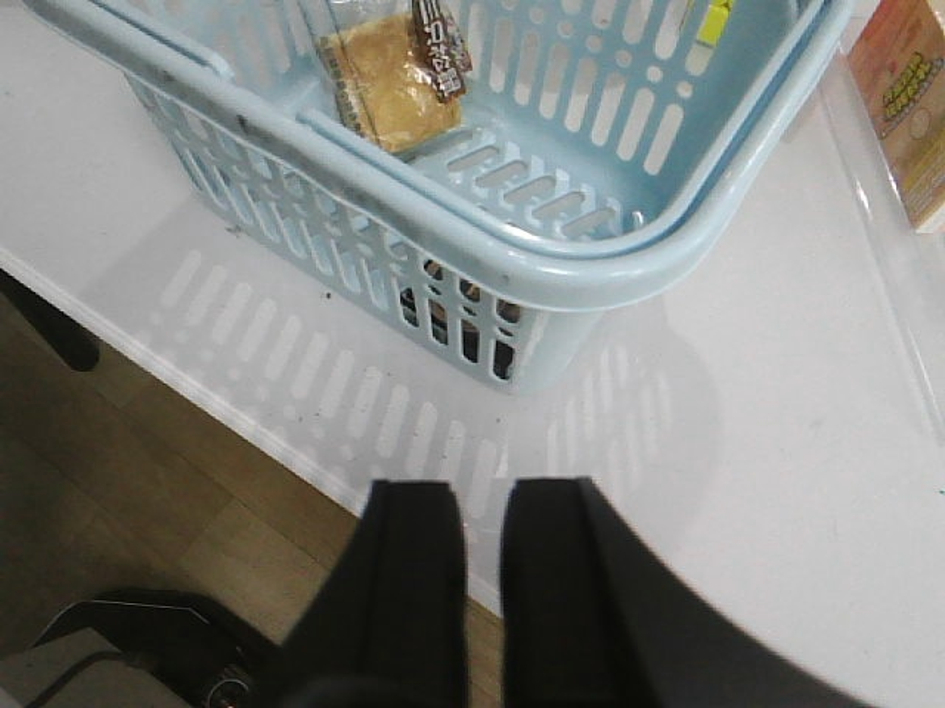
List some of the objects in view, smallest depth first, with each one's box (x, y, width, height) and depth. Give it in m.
1. packaged brown snack: [316, 0, 154, 153], 0.428 m
2. light blue plastic basket: [27, 0, 825, 391], 0.457 m
3. orange snack box: [849, 0, 96, 233], 0.472 m

